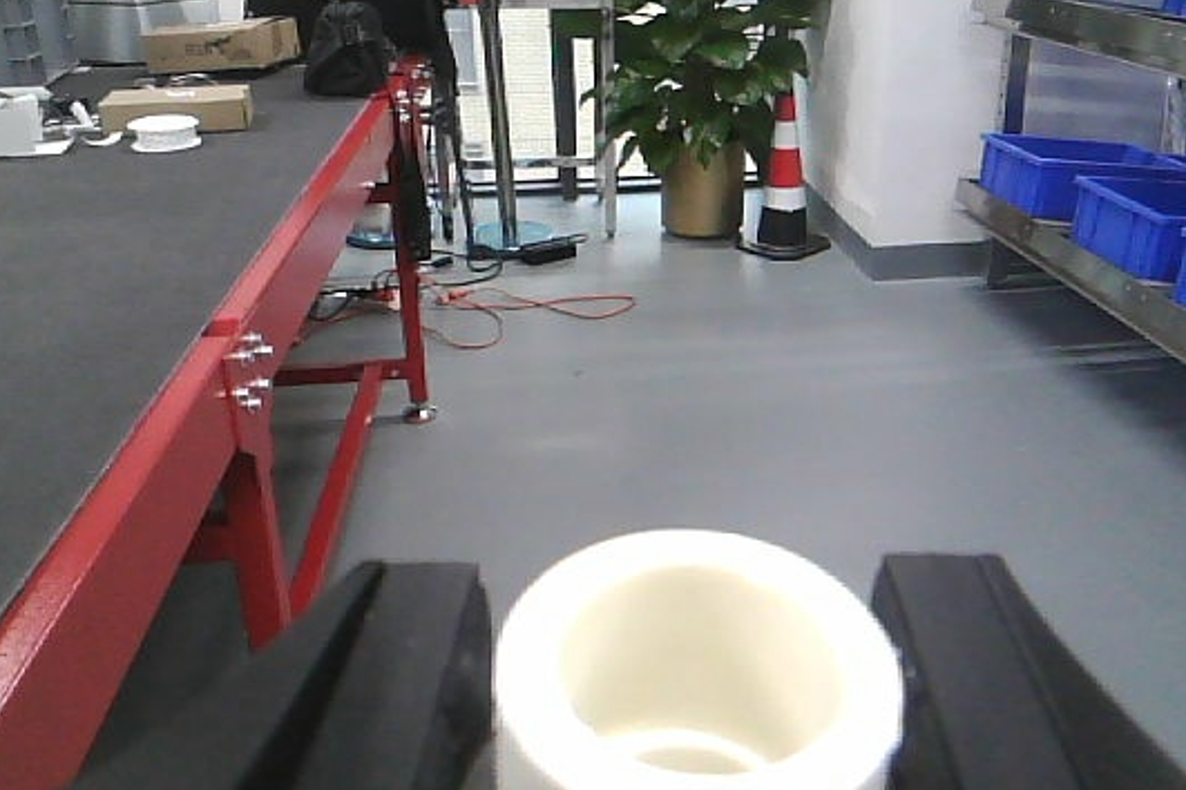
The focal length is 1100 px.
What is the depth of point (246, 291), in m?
1.136
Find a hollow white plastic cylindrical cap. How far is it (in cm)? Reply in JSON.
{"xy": [697, 683], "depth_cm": 10.7}
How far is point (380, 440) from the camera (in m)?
2.387
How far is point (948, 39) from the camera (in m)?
2.986
